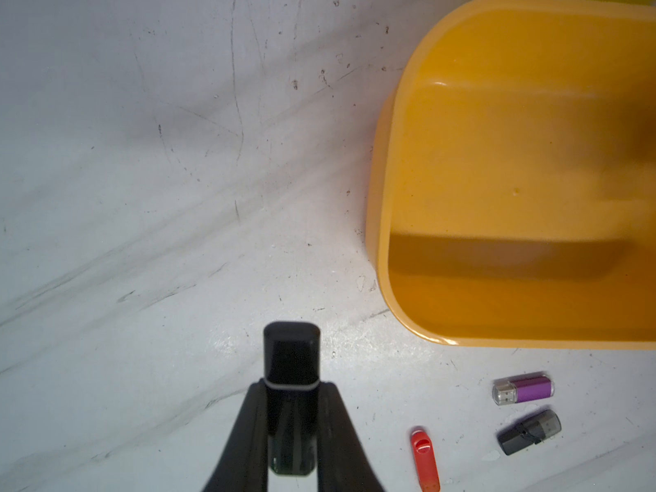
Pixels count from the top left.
[request] Looking at this photo, what's the depth of the usb flash drive at (290,353)?
[reply] About 8.4 cm from the camera.
[request] Which one's nearer, the worktop at (80,213) or the storage box at (383,213)?
[reply] The storage box is nearer.
[request] So how far is the usb flash drive at (290,353) from the worktop at (80,213)?
[reply] Straight line: 19.9 cm.
[request] Can you tell how far point (378,362) is from the camera?
[reply] The depth is 24.0 cm.
[request] Tell me how far into the scene point (510,249) sits, measured from the camera.
[reply] It's roughly 23.1 cm from the lens.
[request] Let me know the depth of point (9,402).
[reply] I'd estimate 19.9 cm.
[request] What's the camera depth reading for point (342,361)?
[reply] Roughly 23.5 cm from the viewpoint.
[request] What's the spatial distance between point (26,337) and the storage box at (383,213)?
[reply] The distance is about 27.9 cm.
